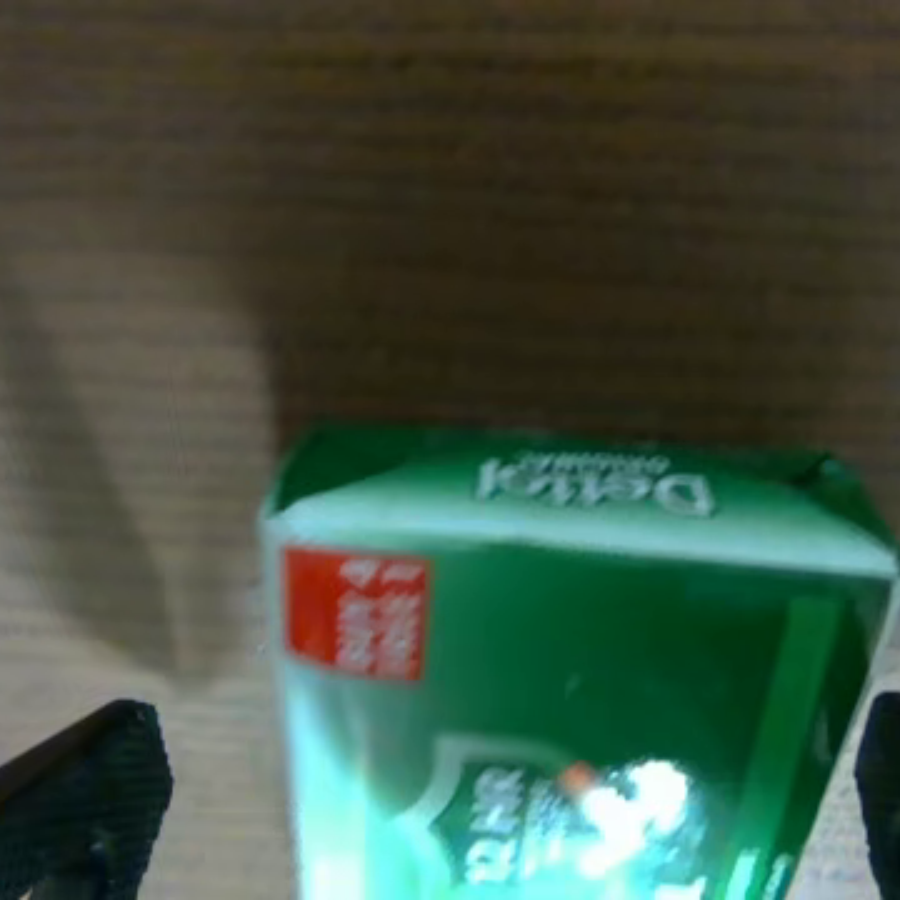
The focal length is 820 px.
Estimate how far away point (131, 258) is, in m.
0.081
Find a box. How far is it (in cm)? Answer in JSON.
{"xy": [581, 616], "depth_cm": 6.7}
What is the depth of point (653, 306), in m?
0.083
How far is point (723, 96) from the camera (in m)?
0.074
